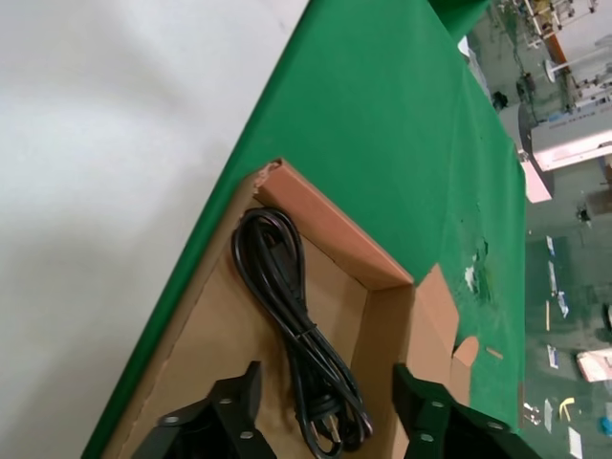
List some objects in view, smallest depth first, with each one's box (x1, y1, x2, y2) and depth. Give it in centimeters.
1. black power cable: [231, 208, 372, 459], 28.4 cm
2. brown cardboard box: [104, 161, 478, 458], 36.9 cm

